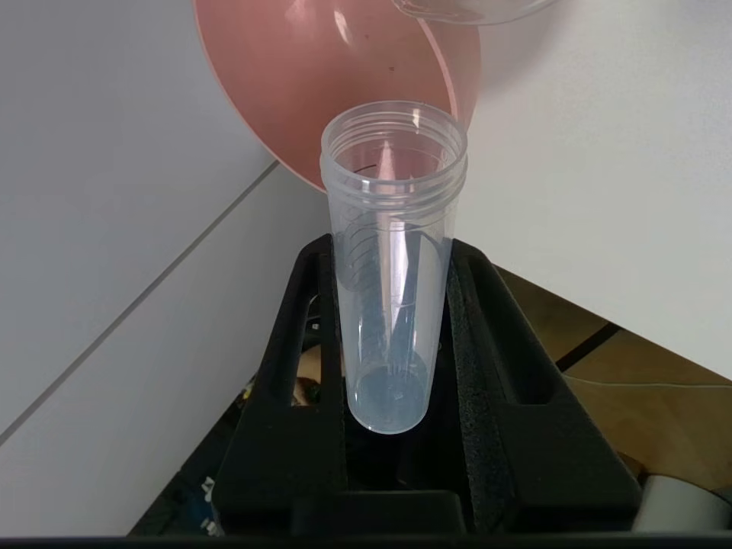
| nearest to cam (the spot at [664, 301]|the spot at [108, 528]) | spot at [664, 301] |
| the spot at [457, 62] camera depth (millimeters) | 193 |
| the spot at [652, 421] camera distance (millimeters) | 2071 |
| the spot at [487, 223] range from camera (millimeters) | 357 |
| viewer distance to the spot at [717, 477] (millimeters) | 2097 |
